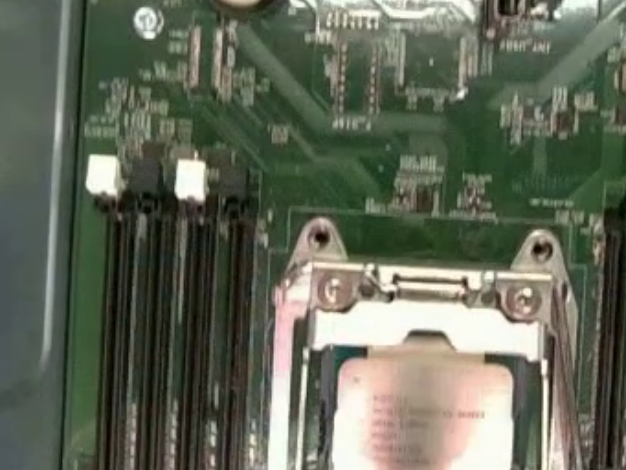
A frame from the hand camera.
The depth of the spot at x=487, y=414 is 17.6 centimetres.
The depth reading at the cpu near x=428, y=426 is 17.7 centimetres.
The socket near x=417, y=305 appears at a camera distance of 17.8 centimetres.
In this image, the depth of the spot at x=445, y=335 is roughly 17.7 centimetres.
